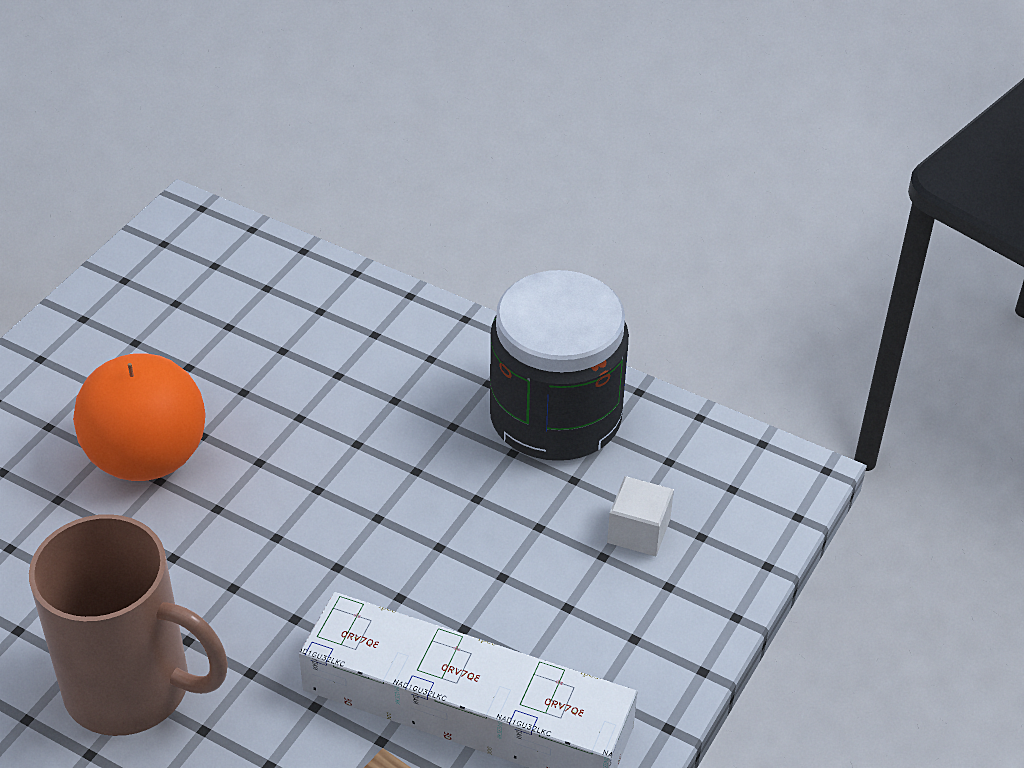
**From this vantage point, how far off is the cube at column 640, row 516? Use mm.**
1141 mm

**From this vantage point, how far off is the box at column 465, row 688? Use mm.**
1043 mm

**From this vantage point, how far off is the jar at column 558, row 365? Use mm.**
1148 mm

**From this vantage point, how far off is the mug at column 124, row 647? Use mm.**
1007 mm

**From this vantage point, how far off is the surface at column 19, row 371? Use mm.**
1264 mm

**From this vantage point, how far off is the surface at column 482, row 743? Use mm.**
1053 mm

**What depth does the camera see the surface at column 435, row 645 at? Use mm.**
1064 mm

